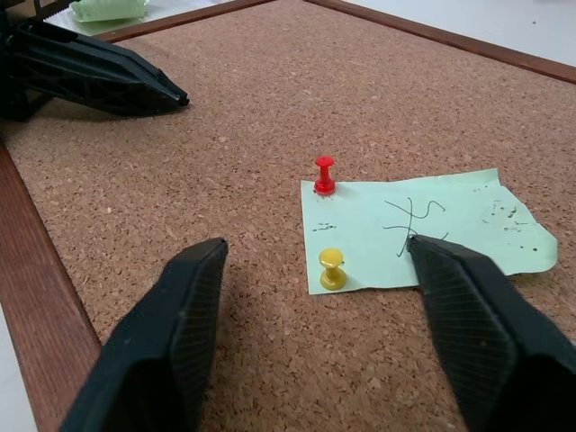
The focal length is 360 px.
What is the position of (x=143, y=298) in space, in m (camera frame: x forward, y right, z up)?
(0.071, -0.028, -0.016)

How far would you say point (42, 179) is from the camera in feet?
0.48

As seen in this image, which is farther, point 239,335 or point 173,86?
point 173,86

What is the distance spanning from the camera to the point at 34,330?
100mm

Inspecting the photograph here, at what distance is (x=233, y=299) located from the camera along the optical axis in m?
0.10

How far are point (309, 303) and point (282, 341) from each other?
1.4 cm

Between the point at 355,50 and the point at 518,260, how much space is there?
17.7 centimetres

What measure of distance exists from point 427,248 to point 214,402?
0.223 ft

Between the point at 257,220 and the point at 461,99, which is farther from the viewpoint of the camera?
the point at 461,99

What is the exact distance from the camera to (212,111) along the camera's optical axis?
0.18 meters

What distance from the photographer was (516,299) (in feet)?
0.23

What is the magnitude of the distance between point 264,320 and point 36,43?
164mm

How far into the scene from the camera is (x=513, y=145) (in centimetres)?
15.6

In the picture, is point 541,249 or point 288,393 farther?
point 541,249

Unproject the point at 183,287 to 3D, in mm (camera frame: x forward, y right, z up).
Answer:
(74, -20, -15)

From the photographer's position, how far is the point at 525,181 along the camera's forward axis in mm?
139

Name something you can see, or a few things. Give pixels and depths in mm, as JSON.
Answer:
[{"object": "yellow pushpin", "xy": [333, 268], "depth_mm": 103}, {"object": "red pushpin", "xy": [324, 174], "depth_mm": 131}]

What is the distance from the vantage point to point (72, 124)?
17.8cm
